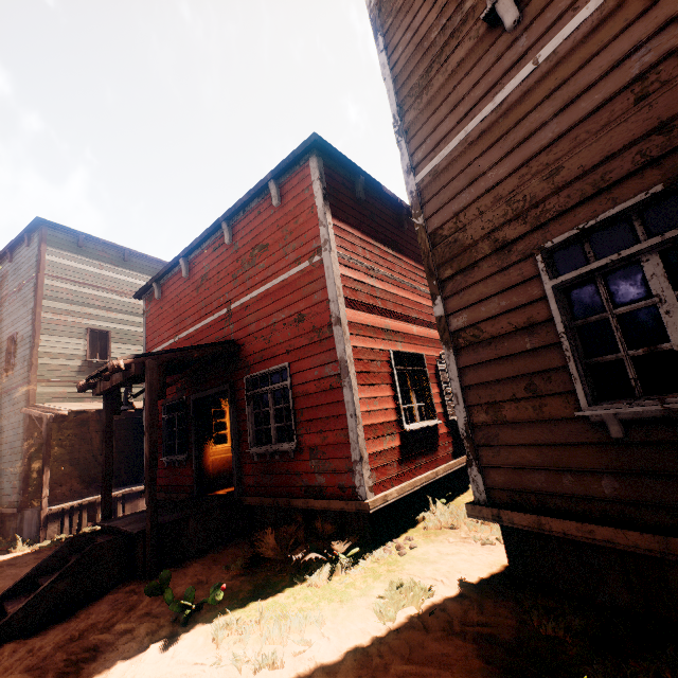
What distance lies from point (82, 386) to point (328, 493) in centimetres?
534

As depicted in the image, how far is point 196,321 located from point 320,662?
25.0ft

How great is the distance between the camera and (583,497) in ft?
9.18

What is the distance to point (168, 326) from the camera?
975 cm

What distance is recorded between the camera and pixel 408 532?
17.6 ft

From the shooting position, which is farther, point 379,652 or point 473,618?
point 473,618

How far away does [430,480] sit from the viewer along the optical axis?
242 inches

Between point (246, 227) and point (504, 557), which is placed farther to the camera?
point (246, 227)

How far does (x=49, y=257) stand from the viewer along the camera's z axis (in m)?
12.9

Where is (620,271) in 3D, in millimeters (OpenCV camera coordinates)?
(5918, -1415, 7133)

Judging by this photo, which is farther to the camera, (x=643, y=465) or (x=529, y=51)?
(x=529, y=51)

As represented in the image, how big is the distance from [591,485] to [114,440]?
15.3m

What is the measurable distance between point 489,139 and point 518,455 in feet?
10.6

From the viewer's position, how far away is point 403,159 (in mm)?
4695

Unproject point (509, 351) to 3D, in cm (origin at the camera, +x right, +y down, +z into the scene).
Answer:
(169, 12, 336)

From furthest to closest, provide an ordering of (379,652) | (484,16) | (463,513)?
(463,513), (484,16), (379,652)

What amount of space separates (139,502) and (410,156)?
13394mm

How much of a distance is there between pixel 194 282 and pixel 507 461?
8.32 metres

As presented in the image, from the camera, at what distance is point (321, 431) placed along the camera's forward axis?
5.58m

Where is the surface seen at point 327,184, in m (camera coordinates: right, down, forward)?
(-0.21, -2.89, 6.36)

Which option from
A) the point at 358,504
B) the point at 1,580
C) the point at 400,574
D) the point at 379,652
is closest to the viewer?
the point at 379,652

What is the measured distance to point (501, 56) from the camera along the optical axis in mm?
3432

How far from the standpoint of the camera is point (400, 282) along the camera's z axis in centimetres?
759
